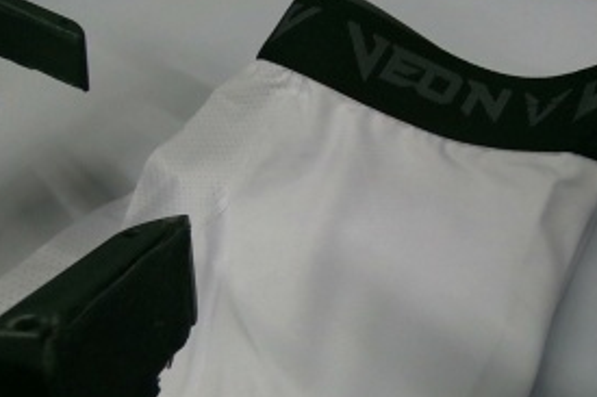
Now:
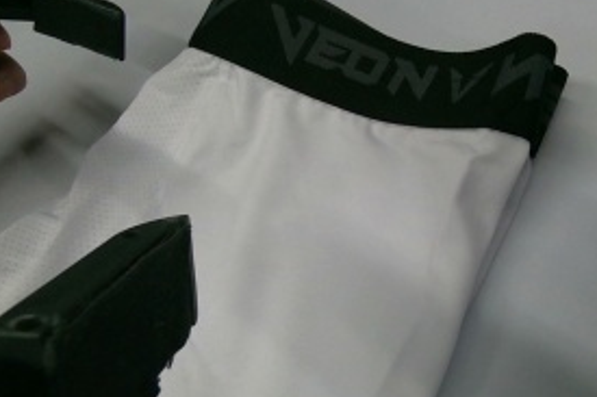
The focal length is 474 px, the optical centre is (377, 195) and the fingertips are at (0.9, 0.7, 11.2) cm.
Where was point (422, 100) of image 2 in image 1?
[497, 122]
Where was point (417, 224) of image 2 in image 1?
[492, 244]
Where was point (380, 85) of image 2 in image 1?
[455, 106]
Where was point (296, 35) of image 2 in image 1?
[370, 53]
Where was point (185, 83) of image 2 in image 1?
[255, 93]
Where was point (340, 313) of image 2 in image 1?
[415, 330]
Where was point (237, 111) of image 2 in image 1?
[308, 123]
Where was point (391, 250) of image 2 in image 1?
[467, 268]
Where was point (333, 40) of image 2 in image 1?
[407, 59]
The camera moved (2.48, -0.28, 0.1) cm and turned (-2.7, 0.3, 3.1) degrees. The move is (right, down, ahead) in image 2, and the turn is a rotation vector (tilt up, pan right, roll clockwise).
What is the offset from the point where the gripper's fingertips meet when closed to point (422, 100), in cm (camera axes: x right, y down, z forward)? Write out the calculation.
Same point in image 1: (497, 122)
Lens distortion: small
Corrected for the turn = (497, 122) rotated by (2.7, -0.3, -3.1) degrees = (491, 93)
Parallax in x = 491 - 422 = 69 px
Pixels from centre = 491 - 377 = 114 px
Depth = (focal length · move right - pixels from centre · move ahead) / parallax = (474 · 2.48 - 114 · 0.1) / 69 = (1175.52 - 11.4) / 69 = 1164.12 / 69 = 16.9 cm
Right of the camera = (x - centre x) · depth / focal length = (422 - 377) · 16.9 / 474 = 1.6 cm
Down from the camera = (y - centre y) · depth / focal length = (100 - 195) · 16.9 / 474 = -3.4 cm
Offset = (right, down, depth) - fingertips = (1.6, -3.4, 16.9) - (0.9, 0.7, 11.2) = (0.7, -4.1, 5.7) cm
Is that point where the fingertips would close? no
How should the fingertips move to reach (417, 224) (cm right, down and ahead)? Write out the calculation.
Same point in image 1: (492, 244)
Lens distortion: small
Corrected for the turn = (492, 244) rotated by (2.7, -0.3, -3.1) degrees = (491, 215)
Parallax in x = 491 - 417 = 74 px
Pixels from centre = 491 - 377 = 114 px
Depth = (focal length · move right - pixels from centre · move ahead) / parallax = (474 · 2.48 - 114 · 0.1) / 74 = (1175.52 - 11.4) / 74 = 1164.12 / 74 = 15.7 cm
Right of the camera = (x - centre x) · depth / focal length = (417 - 377) · 15.7 / 474 = 1.3 cm
Down from the camera = (y - centre y) · depth / focal length = (224 - 195) · 15.7 / 474 = 1.0 cm
Offset = (right, down, depth) - fingertips = (1.3, 1.0, 15.7) - (0.9, 0.7, 11.2) = (0.4, 0.3, 4.5) cm
Is that point where the fingertips would close? no
